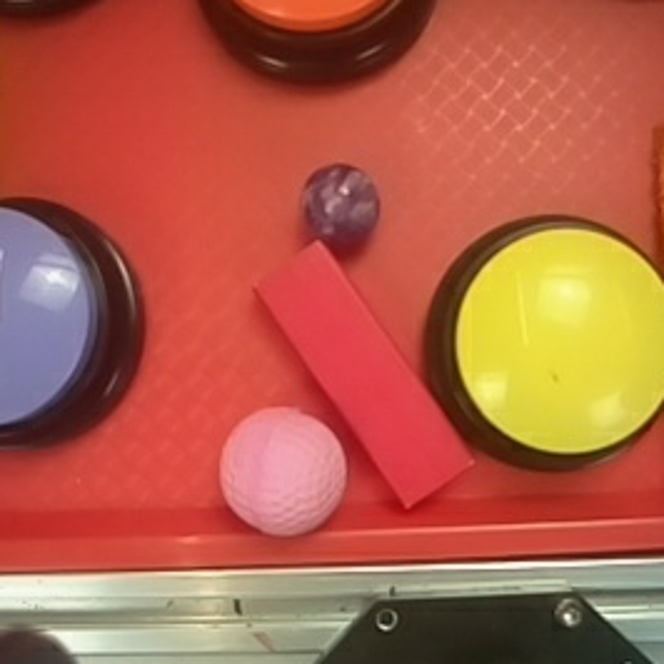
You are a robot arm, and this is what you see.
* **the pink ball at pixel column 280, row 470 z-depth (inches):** 10
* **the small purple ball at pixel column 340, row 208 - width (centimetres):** 3
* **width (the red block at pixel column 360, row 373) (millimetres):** 27
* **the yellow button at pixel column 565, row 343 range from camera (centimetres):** 26
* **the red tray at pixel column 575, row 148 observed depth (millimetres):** 292
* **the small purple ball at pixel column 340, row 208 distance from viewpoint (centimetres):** 26
